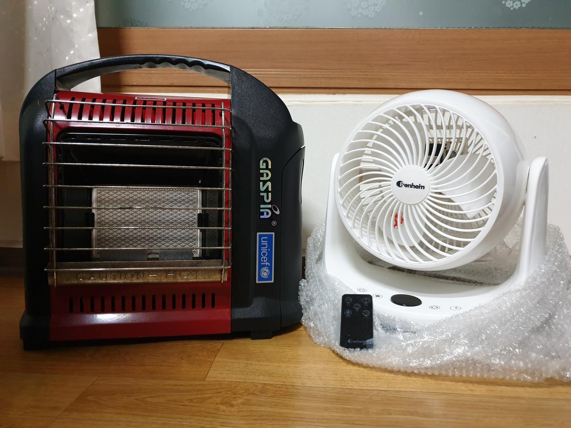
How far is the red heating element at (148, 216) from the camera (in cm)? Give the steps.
Edge pixels: (136, 95), (136, 338)
True span ≈ 30.0 cm
Apparent span = 338 − 95 = 243 px
Focal length ≈ 430 px
Distance = focal length × true span / apparent span = 430 × 30.0 / 243 = 53.1 cm
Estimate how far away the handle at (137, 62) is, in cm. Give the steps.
Edge pixels: (54, 73), (229, 67)
True span ≈ 23.7 cm
Apparent span = √((229 − 54)² + (73 − 67)²) = 175 px
Distance = focal length × true span / apparent span = 430 × 23.7 / 175 = 58.2 cm
